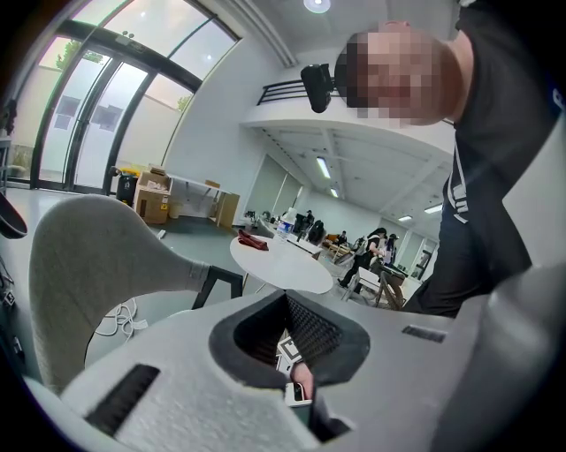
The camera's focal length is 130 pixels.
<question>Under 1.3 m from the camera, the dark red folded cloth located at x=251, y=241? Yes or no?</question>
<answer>Yes.</answer>
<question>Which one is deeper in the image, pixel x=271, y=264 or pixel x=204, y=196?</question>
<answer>Pixel x=204, y=196.</answer>
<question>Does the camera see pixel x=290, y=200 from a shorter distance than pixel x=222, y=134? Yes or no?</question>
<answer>No.</answer>
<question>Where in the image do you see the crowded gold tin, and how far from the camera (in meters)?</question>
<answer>Not visible.</answer>
